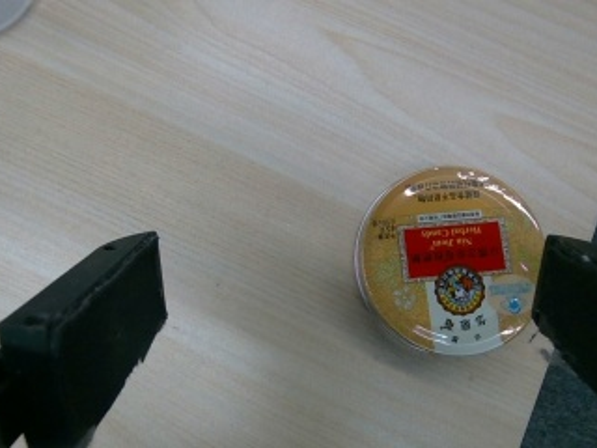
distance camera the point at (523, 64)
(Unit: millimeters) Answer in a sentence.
The depth of the point at (523, 64) is 182 mm.
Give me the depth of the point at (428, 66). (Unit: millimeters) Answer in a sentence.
The point at (428, 66) lies at roughly 182 mm from the camera.
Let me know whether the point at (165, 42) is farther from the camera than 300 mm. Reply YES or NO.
NO
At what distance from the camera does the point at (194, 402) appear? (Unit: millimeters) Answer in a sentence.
The depth of the point at (194, 402) is 161 mm.
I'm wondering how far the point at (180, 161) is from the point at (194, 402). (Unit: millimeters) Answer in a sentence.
As the crow flies, the point at (194, 402) to the point at (180, 161) is 99 mm.
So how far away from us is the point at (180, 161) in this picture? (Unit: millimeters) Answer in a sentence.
In this image, the depth of the point at (180, 161) is roughly 175 mm.
